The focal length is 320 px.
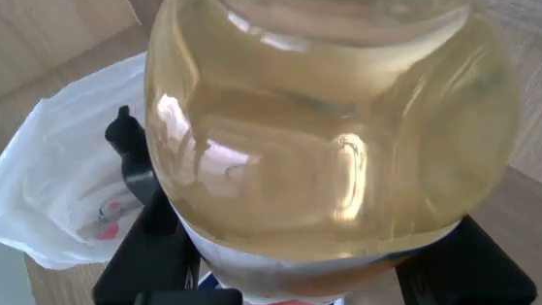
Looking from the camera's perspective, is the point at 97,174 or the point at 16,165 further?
the point at 97,174

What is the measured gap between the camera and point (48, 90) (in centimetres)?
57.2

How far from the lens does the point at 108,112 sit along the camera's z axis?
35.1cm

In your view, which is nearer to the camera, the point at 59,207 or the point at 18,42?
the point at 59,207

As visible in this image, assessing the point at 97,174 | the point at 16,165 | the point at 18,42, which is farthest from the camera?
the point at 18,42

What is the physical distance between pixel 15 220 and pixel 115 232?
0.102 meters

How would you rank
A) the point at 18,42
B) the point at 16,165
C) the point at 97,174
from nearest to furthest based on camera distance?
the point at 16,165
the point at 97,174
the point at 18,42

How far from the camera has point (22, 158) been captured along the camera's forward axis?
0.300 meters

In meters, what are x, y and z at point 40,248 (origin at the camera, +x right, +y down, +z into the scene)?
(-0.210, 0.087, 0.279)

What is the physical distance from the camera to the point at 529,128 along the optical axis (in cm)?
28.8

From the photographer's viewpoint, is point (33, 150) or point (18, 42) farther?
point (18, 42)

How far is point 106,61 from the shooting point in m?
0.609

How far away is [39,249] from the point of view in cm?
27.9

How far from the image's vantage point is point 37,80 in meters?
0.602

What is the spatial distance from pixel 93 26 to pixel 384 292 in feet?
2.225

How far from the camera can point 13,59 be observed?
56.5 centimetres

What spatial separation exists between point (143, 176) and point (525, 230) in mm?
388

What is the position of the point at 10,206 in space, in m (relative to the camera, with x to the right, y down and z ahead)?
(-0.247, 0.051, 0.289)

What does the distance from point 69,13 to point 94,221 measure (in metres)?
0.439

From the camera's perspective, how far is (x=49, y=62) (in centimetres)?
60.4

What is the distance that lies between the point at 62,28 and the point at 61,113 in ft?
1.246

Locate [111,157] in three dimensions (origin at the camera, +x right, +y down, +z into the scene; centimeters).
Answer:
(-20.4, 0.7, 39.9)

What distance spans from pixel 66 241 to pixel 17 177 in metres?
0.082
